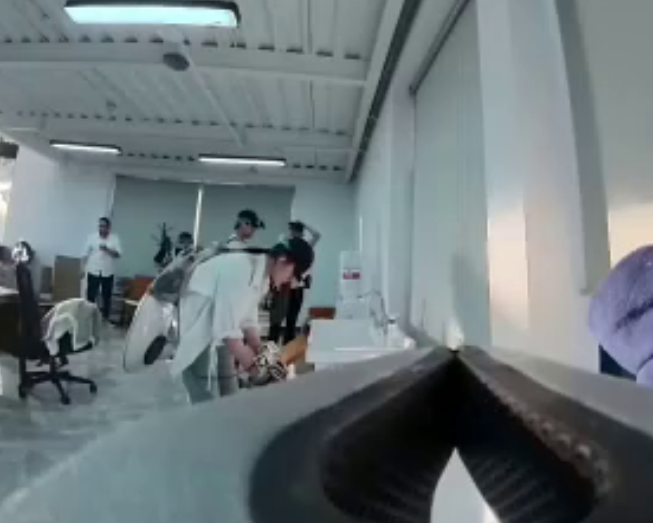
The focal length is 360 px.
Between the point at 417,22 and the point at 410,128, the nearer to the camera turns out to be the point at 417,22.
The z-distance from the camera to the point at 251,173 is 5.04 metres.
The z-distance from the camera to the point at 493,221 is 0.89 metres.
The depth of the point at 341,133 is 4.43 metres.
